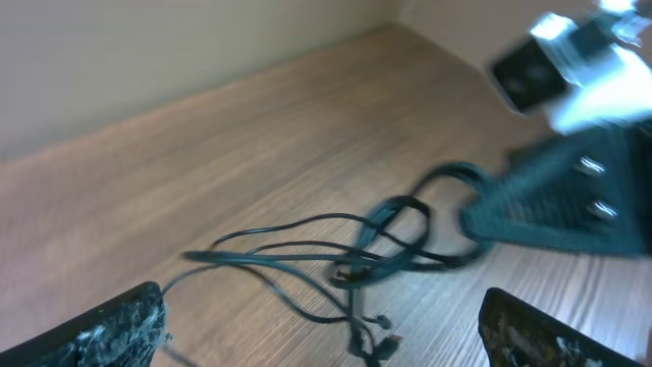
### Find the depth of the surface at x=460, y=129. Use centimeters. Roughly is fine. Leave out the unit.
65

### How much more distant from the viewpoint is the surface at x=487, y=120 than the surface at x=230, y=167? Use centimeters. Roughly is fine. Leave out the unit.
22

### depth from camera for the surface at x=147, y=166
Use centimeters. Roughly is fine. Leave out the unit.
44

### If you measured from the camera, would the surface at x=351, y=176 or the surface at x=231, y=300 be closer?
surface at x=231, y=300

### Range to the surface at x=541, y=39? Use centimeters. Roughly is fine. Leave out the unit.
17

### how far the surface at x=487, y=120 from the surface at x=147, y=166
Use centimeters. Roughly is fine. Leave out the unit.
64

